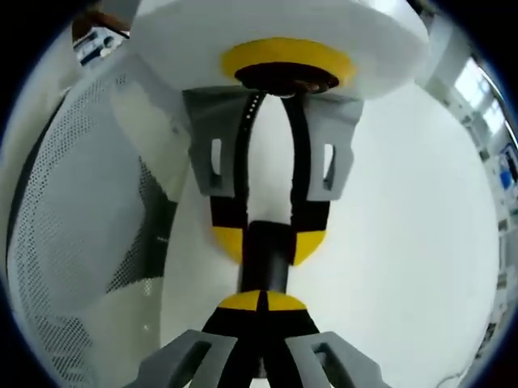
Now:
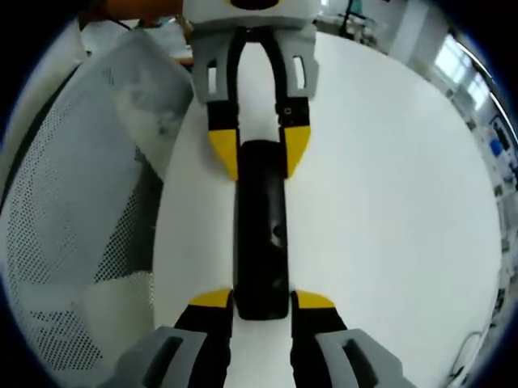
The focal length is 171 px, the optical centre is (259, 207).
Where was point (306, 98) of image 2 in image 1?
[328, 201]
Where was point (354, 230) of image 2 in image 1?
[344, 313]
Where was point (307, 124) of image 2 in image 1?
[323, 227]
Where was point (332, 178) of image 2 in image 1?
[336, 263]
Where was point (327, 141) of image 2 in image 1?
[340, 218]
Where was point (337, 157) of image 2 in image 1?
[347, 238]
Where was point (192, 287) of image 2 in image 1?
hidden
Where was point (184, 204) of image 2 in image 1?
[189, 273]
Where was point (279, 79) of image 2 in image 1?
[301, 175]
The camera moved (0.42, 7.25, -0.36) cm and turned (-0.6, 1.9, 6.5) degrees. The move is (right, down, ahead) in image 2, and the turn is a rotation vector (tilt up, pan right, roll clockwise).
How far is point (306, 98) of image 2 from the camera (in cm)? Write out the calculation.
In image 1: (328, 201)
Lens distortion: too large to triangulate
Depth by eye ≈ 10.5 cm
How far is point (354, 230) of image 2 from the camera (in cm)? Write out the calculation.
In image 1: (344, 313)
Lens distortion: too large to triangulate
Depth by eye ≈ 13.9 cm
